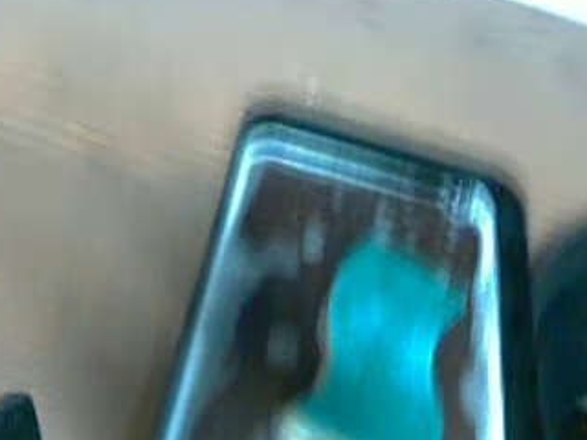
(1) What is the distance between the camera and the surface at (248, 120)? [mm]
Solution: 381 mm
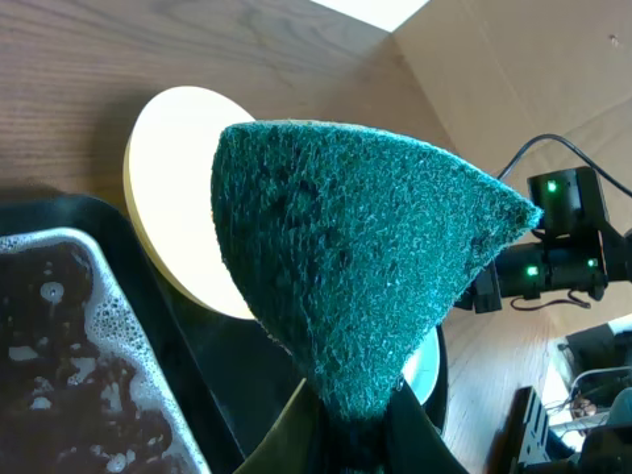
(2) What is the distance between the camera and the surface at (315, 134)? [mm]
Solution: 78 mm
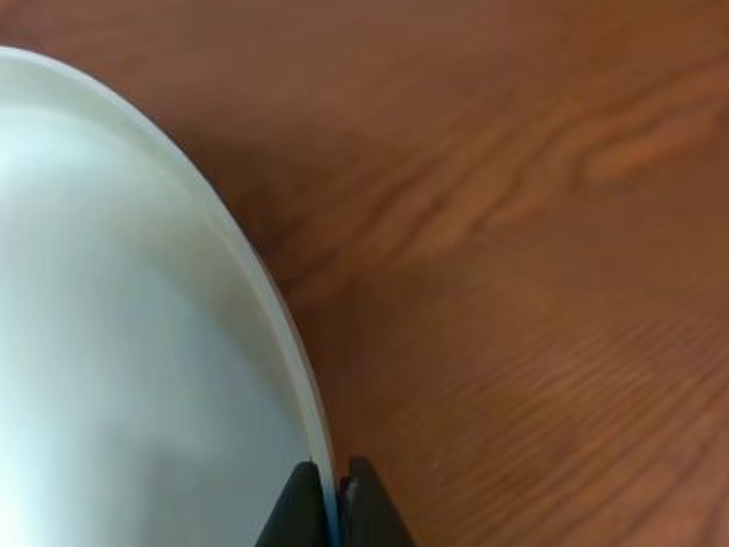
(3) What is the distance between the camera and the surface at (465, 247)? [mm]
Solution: 322 mm
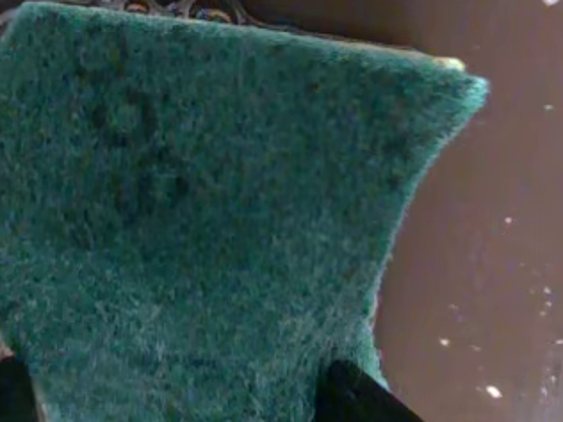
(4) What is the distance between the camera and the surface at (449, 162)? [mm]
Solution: 110 mm
